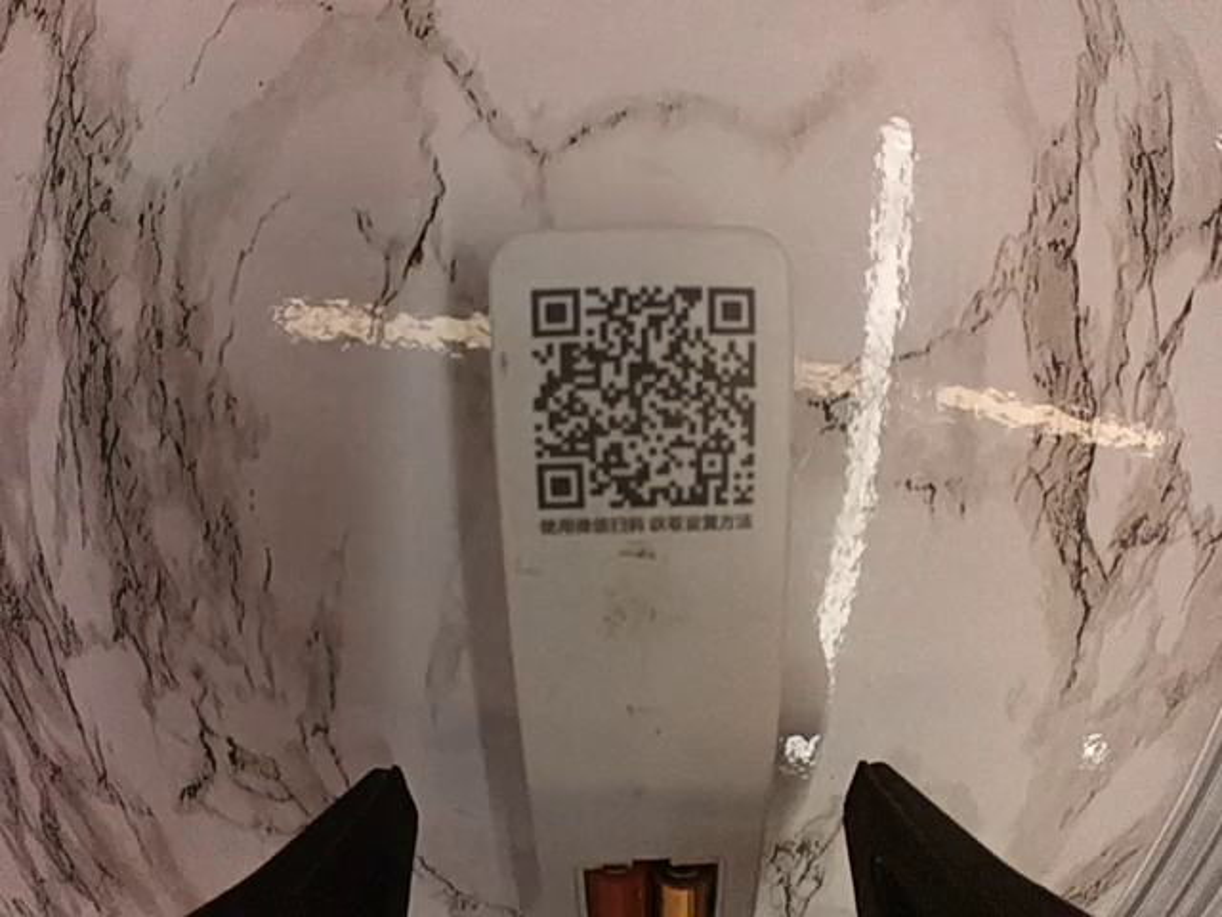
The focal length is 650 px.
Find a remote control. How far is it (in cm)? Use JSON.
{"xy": [640, 574], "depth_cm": 7.6}
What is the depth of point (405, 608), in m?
0.099
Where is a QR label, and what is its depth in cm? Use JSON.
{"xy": [642, 394], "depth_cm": 7.2}
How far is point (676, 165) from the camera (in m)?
0.086
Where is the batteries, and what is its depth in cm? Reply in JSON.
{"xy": [640, 891], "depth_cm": 8.8}
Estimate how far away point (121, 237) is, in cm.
8.5
